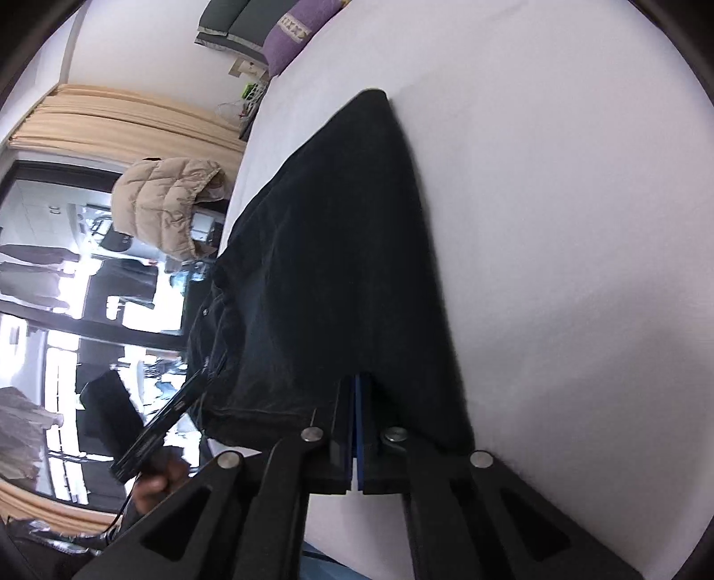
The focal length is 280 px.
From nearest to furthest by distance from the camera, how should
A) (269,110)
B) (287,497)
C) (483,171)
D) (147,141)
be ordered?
(287,497)
(483,171)
(269,110)
(147,141)

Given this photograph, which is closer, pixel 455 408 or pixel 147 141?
pixel 455 408

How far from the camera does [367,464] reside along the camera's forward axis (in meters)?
0.068

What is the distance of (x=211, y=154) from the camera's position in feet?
4.884

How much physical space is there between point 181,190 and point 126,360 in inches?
76.87

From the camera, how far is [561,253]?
0.292ft

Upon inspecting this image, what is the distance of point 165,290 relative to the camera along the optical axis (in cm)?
240.1

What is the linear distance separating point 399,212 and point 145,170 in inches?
63.20

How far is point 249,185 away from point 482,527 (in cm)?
67.0

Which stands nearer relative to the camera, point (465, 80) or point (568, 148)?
point (568, 148)

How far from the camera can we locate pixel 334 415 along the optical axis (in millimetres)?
90

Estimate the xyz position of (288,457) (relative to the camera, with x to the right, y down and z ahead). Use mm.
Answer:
(-19, 41, 66)

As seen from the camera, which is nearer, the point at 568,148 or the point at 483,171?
the point at 568,148

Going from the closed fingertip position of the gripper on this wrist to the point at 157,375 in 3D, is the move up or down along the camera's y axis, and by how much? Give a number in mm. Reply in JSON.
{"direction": "down", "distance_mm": 647}

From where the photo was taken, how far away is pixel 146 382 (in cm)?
207.6

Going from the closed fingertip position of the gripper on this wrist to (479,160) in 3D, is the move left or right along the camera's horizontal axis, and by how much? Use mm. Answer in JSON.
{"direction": "right", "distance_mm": 66}

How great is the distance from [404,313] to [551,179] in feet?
0.317

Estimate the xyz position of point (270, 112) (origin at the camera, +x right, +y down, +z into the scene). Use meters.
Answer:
(-0.263, -0.587, 0.649)

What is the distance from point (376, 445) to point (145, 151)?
1.978 m

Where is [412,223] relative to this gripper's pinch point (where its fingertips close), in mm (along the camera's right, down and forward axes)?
(29, -83, 15)

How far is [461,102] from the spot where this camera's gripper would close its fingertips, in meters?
0.186

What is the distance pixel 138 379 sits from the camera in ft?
6.614

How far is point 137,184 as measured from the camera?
0.999m

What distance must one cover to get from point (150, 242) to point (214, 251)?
424mm

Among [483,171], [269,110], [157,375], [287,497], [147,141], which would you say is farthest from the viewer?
[157,375]

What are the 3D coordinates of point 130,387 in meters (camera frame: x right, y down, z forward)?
(-2.212, 0.782, 1.937)

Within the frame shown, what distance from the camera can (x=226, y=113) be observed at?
1.698 metres
